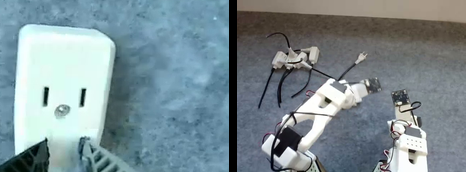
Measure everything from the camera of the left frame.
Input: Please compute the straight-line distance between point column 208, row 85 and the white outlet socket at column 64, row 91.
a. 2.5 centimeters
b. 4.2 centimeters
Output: b
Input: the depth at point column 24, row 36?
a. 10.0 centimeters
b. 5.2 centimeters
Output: a
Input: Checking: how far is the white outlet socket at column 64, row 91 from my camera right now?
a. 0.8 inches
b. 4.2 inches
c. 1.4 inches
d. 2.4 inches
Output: b
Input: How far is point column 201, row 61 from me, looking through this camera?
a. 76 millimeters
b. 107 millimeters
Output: b
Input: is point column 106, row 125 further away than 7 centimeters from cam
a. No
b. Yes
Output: b
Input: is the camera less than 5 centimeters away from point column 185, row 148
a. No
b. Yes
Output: a
